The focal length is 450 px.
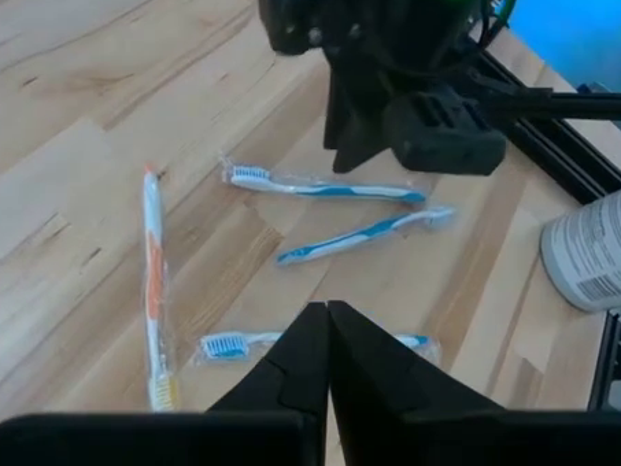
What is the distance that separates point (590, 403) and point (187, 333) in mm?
376

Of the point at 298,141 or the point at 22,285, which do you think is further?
the point at 298,141

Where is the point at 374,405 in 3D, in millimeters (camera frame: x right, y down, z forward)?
(10, 26, 68)

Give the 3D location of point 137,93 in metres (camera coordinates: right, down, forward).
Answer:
(-0.139, -0.112, 0.350)

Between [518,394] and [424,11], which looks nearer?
[424,11]

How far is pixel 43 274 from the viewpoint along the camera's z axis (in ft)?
0.89

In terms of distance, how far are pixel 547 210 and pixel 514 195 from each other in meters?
0.05

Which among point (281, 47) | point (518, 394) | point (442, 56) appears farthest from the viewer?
point (518, 394)

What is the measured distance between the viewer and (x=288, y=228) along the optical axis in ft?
1.18

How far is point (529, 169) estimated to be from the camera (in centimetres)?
52.0

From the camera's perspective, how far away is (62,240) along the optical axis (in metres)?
0.28

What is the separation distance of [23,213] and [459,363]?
35.0 cm

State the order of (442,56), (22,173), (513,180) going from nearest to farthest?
(442,56), (22,173), (513,180)

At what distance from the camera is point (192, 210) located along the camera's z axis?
1.086 feet

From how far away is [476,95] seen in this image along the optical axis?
51.1cm

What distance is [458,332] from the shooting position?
0.39 m

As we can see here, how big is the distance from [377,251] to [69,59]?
0.962 ft

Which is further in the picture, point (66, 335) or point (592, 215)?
point (592, 215)

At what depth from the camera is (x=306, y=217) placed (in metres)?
0.37

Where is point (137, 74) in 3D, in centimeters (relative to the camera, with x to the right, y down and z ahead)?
(-14.2, -13.0, 35.6)

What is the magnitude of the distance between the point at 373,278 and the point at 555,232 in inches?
8.61

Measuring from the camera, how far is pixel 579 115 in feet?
1.52

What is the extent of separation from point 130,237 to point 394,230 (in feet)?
0.73
